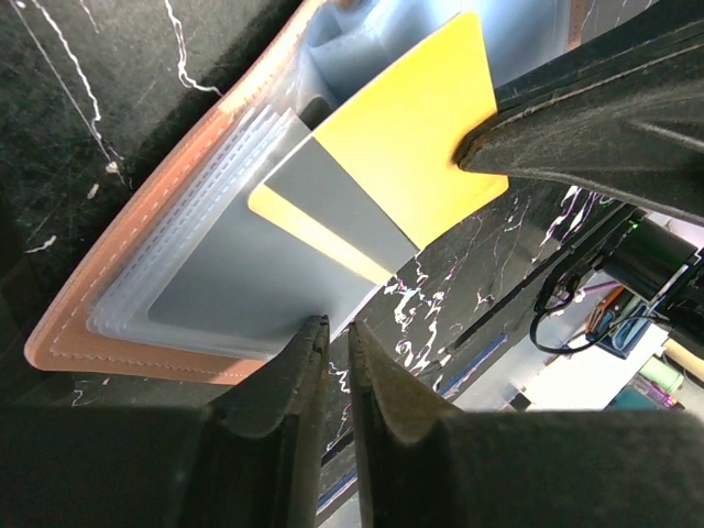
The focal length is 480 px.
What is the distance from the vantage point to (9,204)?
0.07m

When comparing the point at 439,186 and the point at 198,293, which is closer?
the point at 198,293

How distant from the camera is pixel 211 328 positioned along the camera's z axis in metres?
0.12

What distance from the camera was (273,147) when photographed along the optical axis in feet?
0.30

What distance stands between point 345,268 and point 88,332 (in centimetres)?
6.9

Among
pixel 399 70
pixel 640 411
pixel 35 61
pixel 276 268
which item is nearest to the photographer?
pixel 640 411

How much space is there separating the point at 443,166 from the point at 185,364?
8.4 centimetres

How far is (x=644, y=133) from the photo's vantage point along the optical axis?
11.1cm

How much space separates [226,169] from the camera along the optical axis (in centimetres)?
9.0

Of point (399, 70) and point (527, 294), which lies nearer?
point (399, 70)

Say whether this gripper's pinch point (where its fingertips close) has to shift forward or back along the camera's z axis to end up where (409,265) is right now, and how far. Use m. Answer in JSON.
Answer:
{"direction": "forward", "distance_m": 0.045}

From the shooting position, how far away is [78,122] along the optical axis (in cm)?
7.4

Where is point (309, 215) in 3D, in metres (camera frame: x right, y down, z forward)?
(-0.010, -0.011, 0.110)

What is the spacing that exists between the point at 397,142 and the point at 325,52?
25 mm

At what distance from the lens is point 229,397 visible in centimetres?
8.4

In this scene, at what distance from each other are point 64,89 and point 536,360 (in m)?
0.72

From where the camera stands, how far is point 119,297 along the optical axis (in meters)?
0.09

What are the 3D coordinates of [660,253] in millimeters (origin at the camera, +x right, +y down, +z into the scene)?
(267, -9, 413)

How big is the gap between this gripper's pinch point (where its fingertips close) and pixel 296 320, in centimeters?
1.4

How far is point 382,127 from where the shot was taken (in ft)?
0.33

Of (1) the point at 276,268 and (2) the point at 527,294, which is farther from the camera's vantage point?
(2) the point at 527,294

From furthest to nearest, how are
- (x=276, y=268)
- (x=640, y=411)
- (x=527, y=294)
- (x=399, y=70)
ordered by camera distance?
(x=527, y=294), (x=276, y=268), (x=399, y=70), (x=640, y=411)

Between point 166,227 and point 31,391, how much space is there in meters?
0.05

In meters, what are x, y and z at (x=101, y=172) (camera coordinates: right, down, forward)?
(-0.044, -0.016, 0.082)

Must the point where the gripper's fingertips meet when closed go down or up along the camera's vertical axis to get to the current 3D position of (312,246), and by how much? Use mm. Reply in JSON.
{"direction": "up", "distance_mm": 23}

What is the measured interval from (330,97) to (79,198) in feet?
0.17

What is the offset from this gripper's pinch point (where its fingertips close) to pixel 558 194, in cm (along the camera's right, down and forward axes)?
(12.1, -5.8, 12.0)
